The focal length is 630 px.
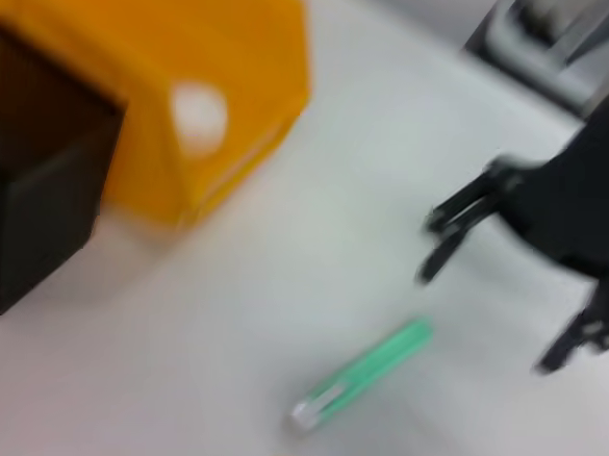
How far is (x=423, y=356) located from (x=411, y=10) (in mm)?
446

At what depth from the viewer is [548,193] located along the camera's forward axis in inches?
12.51

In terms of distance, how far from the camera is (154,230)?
1.231ft

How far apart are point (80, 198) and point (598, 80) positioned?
5.888 ft

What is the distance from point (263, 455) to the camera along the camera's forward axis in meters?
0.321

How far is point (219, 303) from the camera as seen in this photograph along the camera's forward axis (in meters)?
0.363

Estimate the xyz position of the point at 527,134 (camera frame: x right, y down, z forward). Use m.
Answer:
(0.212, -0.089, 0.615)

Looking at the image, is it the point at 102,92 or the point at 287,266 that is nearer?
the point at 102,92

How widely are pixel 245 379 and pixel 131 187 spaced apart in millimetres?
121

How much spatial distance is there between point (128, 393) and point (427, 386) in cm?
17.9

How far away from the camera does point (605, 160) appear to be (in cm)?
32.0

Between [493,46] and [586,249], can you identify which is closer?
[586,249]

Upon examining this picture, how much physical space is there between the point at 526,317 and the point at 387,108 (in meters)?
0.208

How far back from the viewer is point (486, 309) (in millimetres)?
449

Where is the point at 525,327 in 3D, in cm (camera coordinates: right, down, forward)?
(15.6, 7.1, 45.5)

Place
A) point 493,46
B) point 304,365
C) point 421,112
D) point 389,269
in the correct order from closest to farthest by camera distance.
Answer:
point 304,365 → point 389,269 → point 421,112 → point 493,46

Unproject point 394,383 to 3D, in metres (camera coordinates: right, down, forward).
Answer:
(0.053, 0.093, 0.380)

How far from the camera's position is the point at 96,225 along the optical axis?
0.361 m

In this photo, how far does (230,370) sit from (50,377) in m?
0.090

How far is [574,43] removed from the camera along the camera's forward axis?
1847mm

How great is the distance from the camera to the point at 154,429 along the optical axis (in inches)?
12.06

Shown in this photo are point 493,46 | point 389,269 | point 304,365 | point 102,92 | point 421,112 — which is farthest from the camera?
point 493,46

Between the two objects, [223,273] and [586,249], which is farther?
[223,273]
